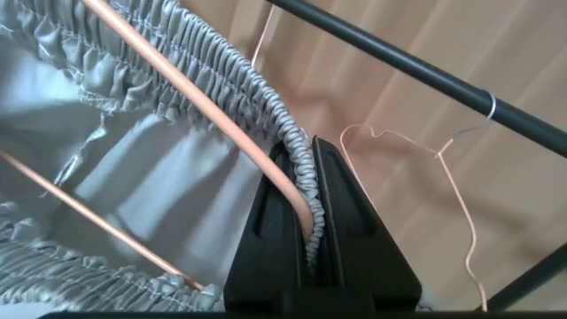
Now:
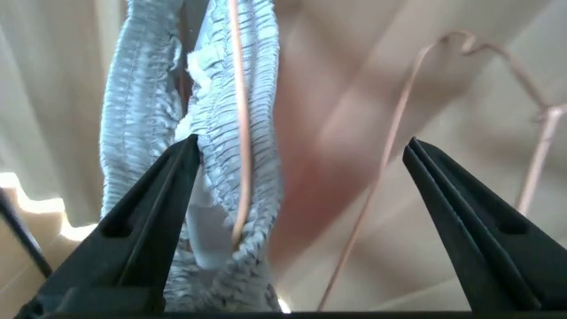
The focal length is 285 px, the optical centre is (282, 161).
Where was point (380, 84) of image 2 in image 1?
[366, 133]
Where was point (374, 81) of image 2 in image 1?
[363, 131]
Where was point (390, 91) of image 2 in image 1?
[371, 137]
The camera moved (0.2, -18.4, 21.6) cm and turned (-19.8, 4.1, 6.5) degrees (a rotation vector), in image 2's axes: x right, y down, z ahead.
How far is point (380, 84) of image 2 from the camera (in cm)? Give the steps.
Same point in image 1: (366, 133)
Lens distortion: small
With the camera's turn undone = (366, 133) rotated by (19.8, -4.1, -6.5) degrees = (342, 18)
Disparity in y = 18 - 84 = -66 px
Pixels from centre = 18 - 161 = -143 px
Depth = (focal length * move down - pixels from centre * move ahead) / disparity = (285 * (-18.4) - (-143) * 21.6) / (-66) = (-5244 - (-3088.8)) / (-66) = -2155.2 / (-66) = 32.7 cm
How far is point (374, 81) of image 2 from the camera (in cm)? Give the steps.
Same point in image 1: (363, 131)
Lens distortion: small
With the camera's turn undone = (363, 131) rotated by (19.8, -4.1, -6.5) degrees = (339, 16)
Disparity in y = 16 - 81 = -65 px
Pixels from centre = 16 - 161 = -145 px
Depth = (focal length * move down - pixels from centre * move ahead) / disparity = (285 * (-18.4) - (-145) * 21.6) / (-65) = (-5244 - (-3132)) / (-65) = -2112 / (-65) = 32.5 cm
